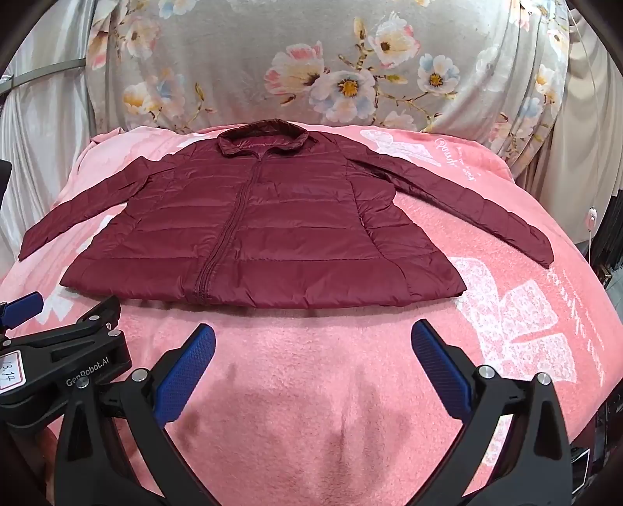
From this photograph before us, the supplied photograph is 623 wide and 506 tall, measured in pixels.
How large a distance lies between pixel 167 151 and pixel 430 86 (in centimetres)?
85.1

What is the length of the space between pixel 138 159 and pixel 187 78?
313 millimetres

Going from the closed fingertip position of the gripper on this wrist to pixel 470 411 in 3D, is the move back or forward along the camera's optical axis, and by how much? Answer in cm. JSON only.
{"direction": "back", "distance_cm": 7.9}

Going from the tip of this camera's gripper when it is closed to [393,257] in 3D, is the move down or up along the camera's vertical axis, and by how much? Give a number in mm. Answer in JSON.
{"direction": "up", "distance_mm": 31}

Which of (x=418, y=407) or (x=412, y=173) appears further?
(x=412, y=173)

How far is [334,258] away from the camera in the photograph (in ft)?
0.819

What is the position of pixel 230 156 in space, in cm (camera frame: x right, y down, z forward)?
(-19.2, -22.8, 51.4)

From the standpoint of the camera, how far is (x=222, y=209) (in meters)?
0.330

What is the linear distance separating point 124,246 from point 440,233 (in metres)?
0.465

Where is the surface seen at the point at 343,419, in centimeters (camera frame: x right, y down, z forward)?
(2.5, 12.7, 14.8)

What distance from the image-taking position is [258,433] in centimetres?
13.7

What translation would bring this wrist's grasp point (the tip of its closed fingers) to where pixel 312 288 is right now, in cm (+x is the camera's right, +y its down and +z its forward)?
(0.0, -0.5, 8.1)

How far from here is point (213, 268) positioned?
21.8 centimetres

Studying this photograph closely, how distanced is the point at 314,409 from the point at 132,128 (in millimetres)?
995

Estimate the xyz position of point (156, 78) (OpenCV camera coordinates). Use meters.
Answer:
(-0.503, -0.567, 0.498)

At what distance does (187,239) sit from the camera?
0.261m

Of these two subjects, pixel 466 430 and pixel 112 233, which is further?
pixel 112 233

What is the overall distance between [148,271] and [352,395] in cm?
23.2

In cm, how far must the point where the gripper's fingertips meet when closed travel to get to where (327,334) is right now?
8.8

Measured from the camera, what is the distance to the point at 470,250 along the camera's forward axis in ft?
0.994

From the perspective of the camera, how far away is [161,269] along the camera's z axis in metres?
0.215

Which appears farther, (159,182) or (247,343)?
(159,182)

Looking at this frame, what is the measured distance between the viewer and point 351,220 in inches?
12.45

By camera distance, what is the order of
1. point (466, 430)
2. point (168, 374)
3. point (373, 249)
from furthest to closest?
point (373, 249), point (168, 374), point (466, 430)

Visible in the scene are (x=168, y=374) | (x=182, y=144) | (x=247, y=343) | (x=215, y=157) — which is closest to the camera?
(x=168, y=374)

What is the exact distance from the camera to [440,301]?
23.5cm

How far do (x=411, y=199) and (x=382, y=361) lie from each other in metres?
0.319
